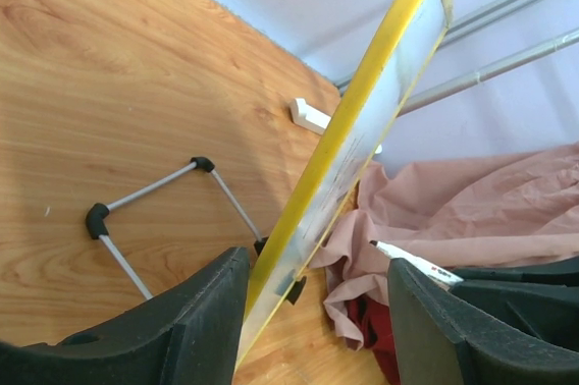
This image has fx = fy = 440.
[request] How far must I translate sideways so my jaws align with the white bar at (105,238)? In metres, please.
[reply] Left: 0.141 metres.
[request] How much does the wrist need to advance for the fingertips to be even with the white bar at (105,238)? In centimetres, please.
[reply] Roughly 8.5 centimetres.
